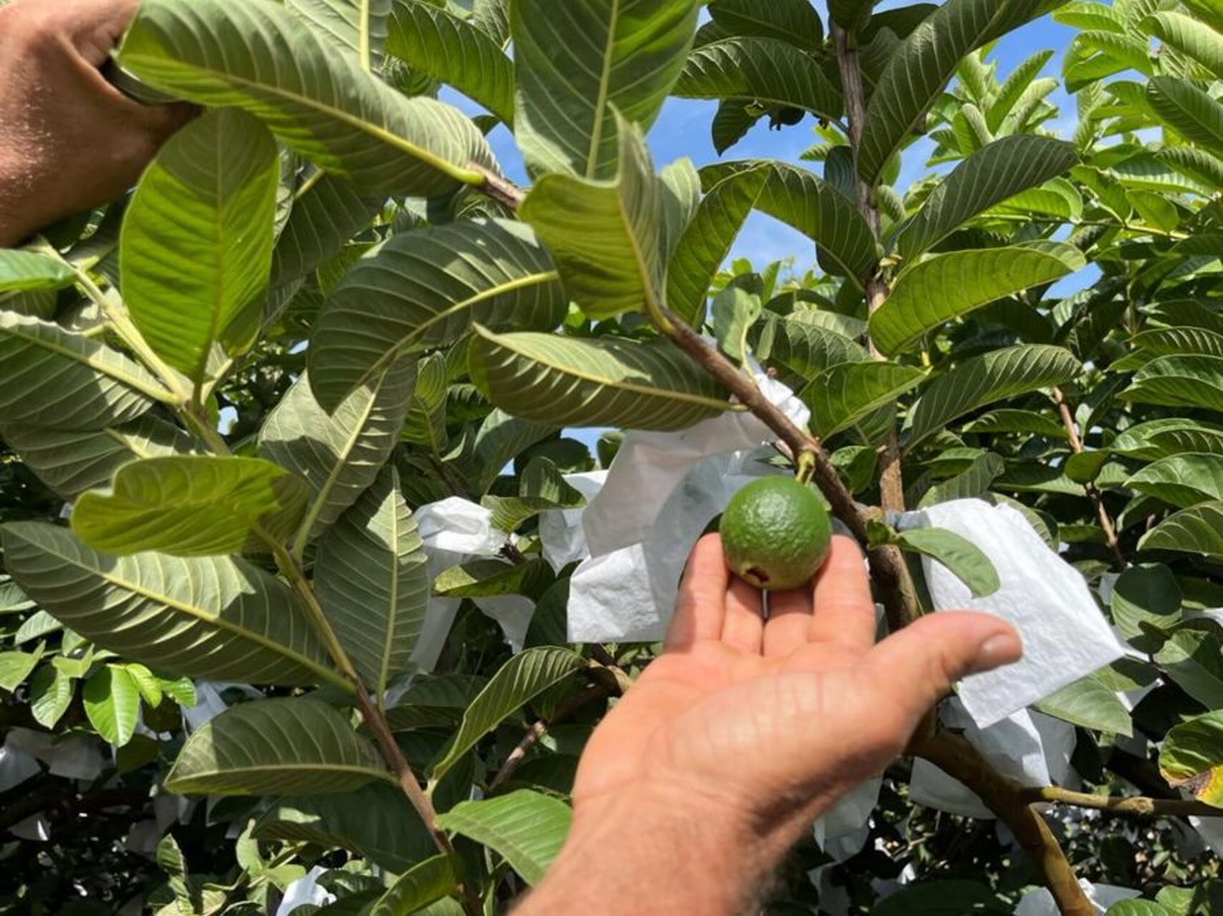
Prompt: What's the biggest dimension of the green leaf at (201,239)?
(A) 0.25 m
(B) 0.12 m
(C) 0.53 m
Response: (B) 0.12 m

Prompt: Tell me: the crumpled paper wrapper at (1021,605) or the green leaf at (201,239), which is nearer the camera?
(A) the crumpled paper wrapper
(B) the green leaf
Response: (B) the green leaf

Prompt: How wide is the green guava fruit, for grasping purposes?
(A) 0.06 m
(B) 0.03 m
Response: (A) 0.06 m

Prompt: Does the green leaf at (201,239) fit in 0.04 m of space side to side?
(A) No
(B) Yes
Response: (A) No

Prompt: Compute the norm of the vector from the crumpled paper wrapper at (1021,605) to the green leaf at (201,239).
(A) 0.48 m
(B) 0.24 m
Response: (A) 0.48 m

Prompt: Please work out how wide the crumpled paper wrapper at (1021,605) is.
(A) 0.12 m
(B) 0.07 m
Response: (A) 0.12 m

